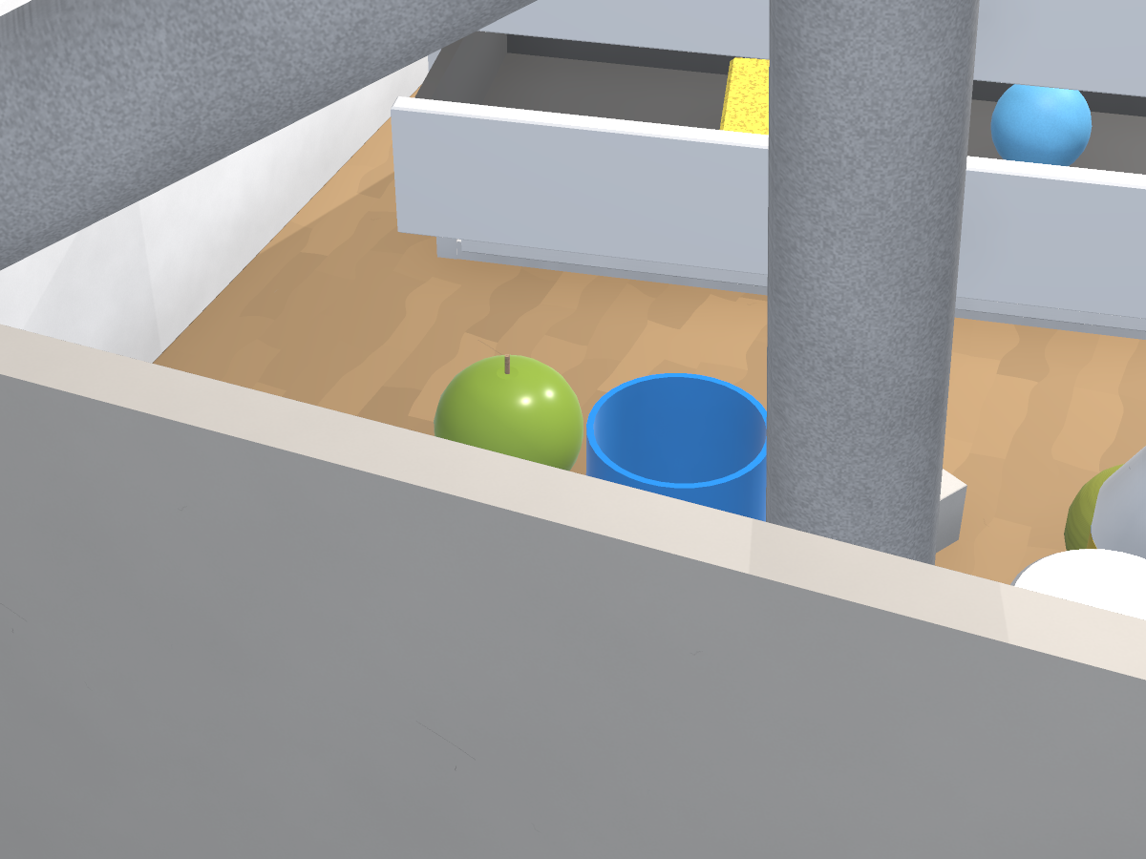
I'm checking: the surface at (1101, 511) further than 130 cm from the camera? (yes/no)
No
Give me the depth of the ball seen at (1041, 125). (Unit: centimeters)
100.1 cm
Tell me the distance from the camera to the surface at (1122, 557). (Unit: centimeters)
76.9 cm
